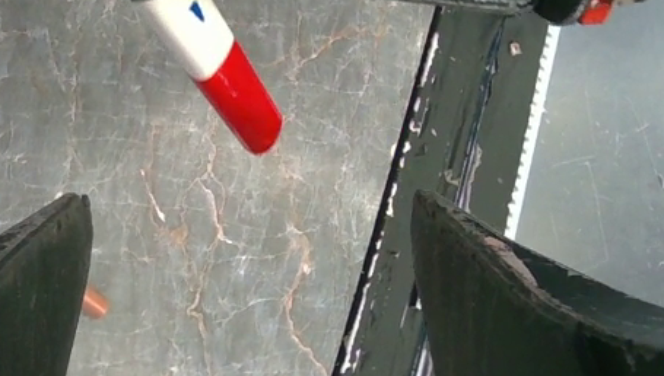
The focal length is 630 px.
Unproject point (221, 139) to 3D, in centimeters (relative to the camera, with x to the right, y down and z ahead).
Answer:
(-7.0, -3.1, 38.9)

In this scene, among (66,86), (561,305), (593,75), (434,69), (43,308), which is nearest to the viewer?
(561,305)

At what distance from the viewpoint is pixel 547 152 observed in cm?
55.5

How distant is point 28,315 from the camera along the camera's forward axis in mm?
101

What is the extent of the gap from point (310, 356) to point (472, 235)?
0.33 metres

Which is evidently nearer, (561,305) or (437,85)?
(561,305)

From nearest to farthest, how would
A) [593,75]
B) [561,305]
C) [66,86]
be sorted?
[561,305] → [66,86] → [593,75]

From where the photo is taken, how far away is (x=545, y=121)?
553 millimetres

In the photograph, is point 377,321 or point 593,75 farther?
point 593,75

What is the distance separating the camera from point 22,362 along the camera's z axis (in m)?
0.10

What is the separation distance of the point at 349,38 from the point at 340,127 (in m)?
0.06

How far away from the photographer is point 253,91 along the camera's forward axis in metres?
0.13

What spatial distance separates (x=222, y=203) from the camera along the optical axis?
390mm

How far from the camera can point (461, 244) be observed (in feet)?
0.37

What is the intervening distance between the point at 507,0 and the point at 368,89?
330 millimetres

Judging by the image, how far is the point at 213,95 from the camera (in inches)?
5.00

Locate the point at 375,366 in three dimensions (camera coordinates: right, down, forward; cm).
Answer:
(2.8, 12.2, 45.4)

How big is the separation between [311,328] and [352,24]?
21.2 centimetres

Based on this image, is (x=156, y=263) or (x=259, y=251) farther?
(x=259, y=251)

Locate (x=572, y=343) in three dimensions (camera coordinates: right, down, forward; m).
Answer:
(0.027, 0.017, 0.076)

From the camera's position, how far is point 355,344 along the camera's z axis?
445 mm

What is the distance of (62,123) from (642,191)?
52.8 centimetres

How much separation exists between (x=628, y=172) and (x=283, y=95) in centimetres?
36.6
